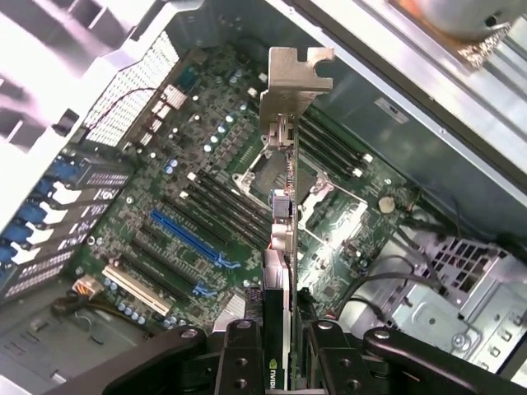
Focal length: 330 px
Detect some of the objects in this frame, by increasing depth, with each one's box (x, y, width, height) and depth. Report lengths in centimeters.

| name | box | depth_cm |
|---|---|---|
| black cable | [50, 292, 39, 25] | 31.2 |
| black cable | [335, 272, 107, 48] | 32.9 |
| black cable | [86, 298, 78, 39] | 36.1 |
| green motherboard | [73, 45, 344, 286] | 36.4 |
| black cable | [422, 184, 42, 55] | 37.3 |
| black cable | [397, 228, 44, 56] | 39.7 |
| black cable | [400, 216, 59, 22] | 39.9 |
| black cable | [348, 296, 39, 27] | 39.9 |

